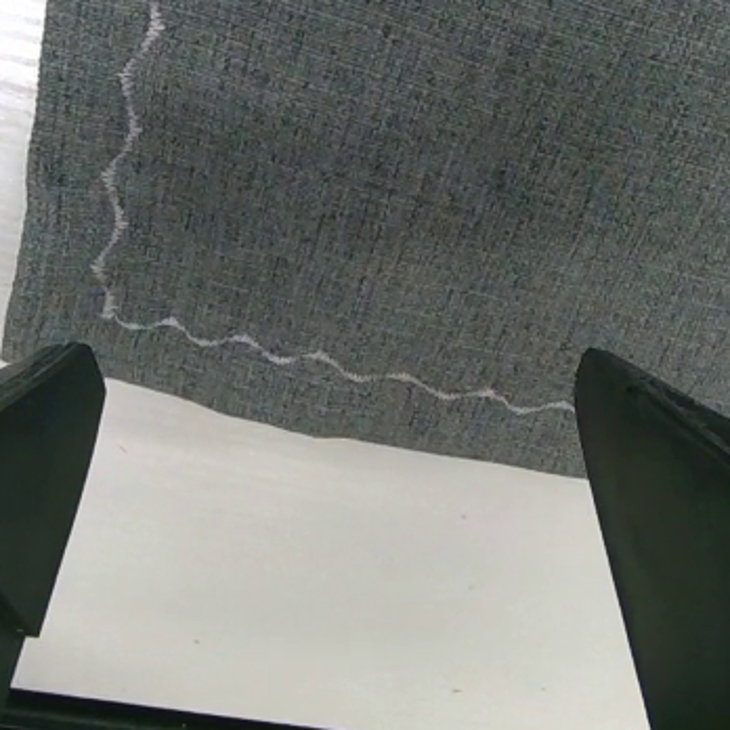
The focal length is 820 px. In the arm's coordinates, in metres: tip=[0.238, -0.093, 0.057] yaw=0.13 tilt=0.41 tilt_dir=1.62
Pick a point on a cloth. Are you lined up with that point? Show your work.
Cloth: pixel (460, 74)
Where the gripper would land: (335, 239)
Offset right in the picture: about 0.028 m
Offset up in the picture: about 0.039 m
Picture right, in the arm's axes = (cos(yaw), sin(yaw)) = (cos(0.13), sin(0.13)) = (0.992, 0.130)
Picture up, in the arm's axes = (-sin(yaw), cos(yaw)) = (-0.130, 0.992)
Move = offset right * picture right + offset up * picture up = 0.028 * (0.992, 0.130) + 0.039 * (-0.130, 0.992) = (0.023, 0.042) m
Goal = tip + move = (0.238, -0.093) + (0.023, 0.042) = (0.261, -0.051) m
Distance to move = sqrt(0.023^2 + 0.042^2) = 0.048 m
Lined up (within 0.02 m)? 0.048 >= 0.02, so no
